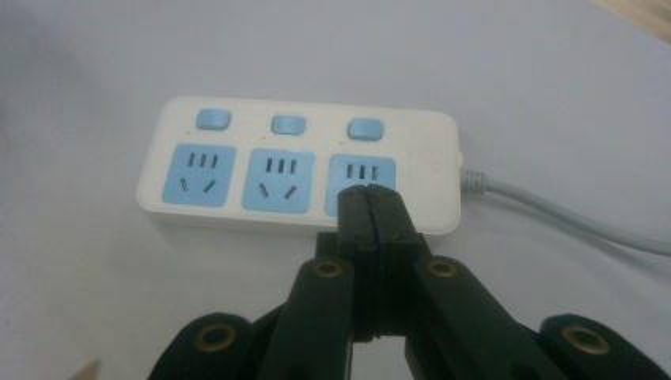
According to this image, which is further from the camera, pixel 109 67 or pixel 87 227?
pixel 109 67

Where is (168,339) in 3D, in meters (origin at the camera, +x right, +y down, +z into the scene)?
(-0.087, 0.079, 0.180)

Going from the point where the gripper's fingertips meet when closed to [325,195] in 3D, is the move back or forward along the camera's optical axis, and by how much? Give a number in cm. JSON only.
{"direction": "forward", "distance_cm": 6.2}

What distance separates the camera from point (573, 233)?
194mm

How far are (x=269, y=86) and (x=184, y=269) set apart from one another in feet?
0.422

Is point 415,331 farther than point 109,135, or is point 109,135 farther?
point 109,135

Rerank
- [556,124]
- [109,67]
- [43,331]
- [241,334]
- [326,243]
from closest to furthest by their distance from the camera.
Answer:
1. [241,334]
2. [326,243]
3. [43,331]
4. [556,124]
5. [109,67]

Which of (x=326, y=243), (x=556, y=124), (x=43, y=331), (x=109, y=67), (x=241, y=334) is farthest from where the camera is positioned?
(x=109, y=67)

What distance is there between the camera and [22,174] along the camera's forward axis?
0.214m

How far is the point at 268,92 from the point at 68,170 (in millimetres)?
135

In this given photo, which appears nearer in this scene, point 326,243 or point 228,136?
point 326,243

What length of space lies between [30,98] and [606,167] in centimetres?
37.8

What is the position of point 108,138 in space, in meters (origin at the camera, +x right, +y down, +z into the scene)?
(-0.147, -0.033, 0.222)

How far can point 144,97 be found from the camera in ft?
0.763

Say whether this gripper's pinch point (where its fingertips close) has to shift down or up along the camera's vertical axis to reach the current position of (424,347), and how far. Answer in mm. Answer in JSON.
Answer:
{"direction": "down", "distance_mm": 24}

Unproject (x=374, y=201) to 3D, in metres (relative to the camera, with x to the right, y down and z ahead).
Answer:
(0.012, 0.004, 0.104)

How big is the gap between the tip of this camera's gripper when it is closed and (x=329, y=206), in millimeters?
60

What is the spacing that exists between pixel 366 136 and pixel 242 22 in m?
0.146

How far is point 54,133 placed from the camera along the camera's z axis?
8.82 inches

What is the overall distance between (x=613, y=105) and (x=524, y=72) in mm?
59

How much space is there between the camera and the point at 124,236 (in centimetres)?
19.9

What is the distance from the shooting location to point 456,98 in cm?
22.7

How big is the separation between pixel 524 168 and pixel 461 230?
5.8 centimetres

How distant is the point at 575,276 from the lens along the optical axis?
0.611 ft

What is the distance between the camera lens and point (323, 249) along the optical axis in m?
0.085

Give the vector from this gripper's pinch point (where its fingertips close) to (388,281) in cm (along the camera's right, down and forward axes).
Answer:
(0.4, 1.5, -3.3)

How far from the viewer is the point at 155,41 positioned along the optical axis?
24.9 cm
